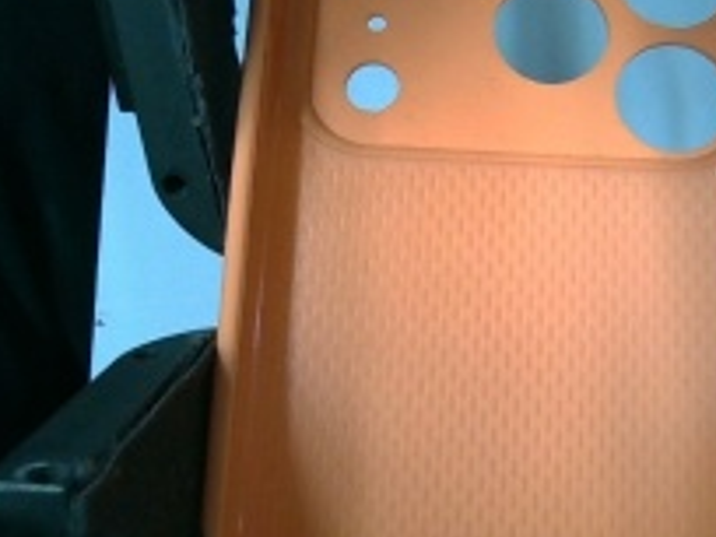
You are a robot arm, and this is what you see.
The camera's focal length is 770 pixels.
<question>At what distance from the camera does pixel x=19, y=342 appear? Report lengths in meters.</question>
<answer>0.273</answer>
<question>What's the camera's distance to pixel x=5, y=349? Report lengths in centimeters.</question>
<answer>27.1</answer>
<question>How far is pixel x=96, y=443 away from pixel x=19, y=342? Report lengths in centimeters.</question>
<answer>23.1</answer>
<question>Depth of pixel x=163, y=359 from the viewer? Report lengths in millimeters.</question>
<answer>80</answer>
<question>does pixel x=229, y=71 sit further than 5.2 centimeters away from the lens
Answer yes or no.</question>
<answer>Yes.</answer>
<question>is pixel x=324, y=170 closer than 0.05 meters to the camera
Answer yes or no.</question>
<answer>No.</answer>
